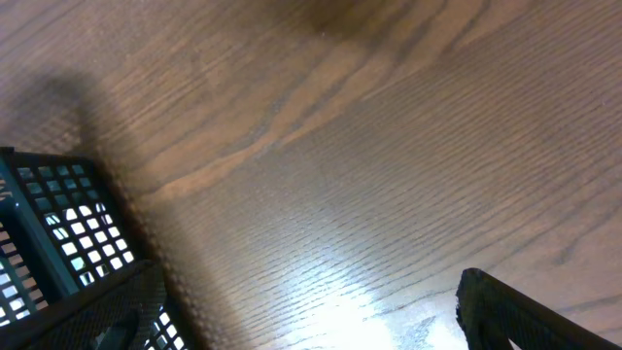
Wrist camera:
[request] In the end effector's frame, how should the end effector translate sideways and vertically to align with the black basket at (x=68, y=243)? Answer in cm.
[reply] Left: 16.8 cm, down: 6.4 cm.
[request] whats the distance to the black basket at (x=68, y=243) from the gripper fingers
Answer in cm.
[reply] Around 20.8 cm.
